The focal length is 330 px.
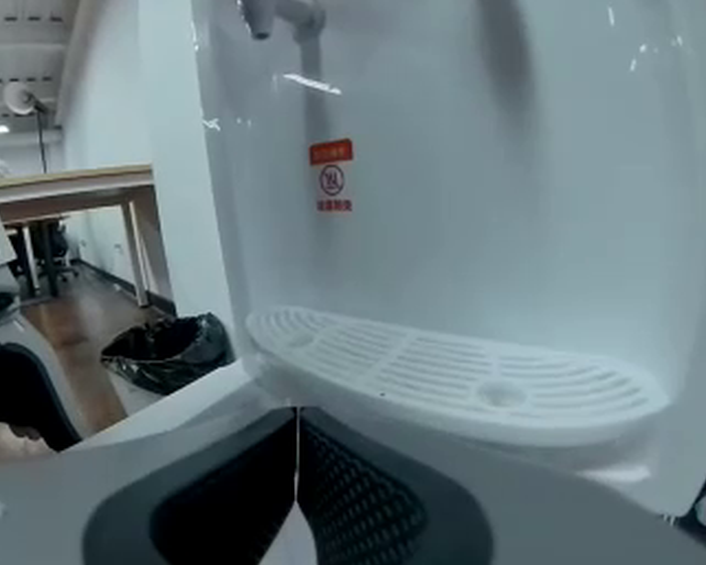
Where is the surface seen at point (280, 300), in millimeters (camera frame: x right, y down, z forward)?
(-52, 13, 234)

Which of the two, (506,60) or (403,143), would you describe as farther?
(403,143)

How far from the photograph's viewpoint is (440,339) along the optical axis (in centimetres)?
16.7

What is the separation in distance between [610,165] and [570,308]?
0.192 ft

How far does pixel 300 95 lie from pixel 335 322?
0.145 m

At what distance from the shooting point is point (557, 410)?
0.107 meters

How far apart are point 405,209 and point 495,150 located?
54 millimetres

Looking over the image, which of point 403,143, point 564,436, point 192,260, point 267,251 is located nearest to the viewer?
point 564,436

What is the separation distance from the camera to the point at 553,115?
11.5 cm

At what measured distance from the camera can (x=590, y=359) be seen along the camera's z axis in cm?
12.3

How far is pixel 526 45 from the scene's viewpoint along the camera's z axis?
111 mm

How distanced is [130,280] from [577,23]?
2467mm

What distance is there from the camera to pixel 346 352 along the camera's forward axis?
0.168 metres

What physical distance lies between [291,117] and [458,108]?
110mm

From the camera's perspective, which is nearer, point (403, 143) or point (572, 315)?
point (572, 315)

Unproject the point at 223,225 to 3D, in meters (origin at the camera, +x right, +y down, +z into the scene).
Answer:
(-0.094, -0.041, 0.226)

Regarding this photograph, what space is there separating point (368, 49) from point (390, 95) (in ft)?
0.099

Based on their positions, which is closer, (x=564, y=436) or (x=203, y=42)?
(x=564, y=436)

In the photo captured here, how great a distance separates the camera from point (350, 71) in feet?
0.538

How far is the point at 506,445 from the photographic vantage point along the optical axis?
0.112m

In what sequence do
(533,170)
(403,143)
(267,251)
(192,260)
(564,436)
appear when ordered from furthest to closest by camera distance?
(192,260) > (267,251) > (403,143) > (533,170) > (564,436)

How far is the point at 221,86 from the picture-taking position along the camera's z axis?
19.4 cm

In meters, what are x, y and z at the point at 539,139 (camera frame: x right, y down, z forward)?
(0.078, -0.056, 0.121)
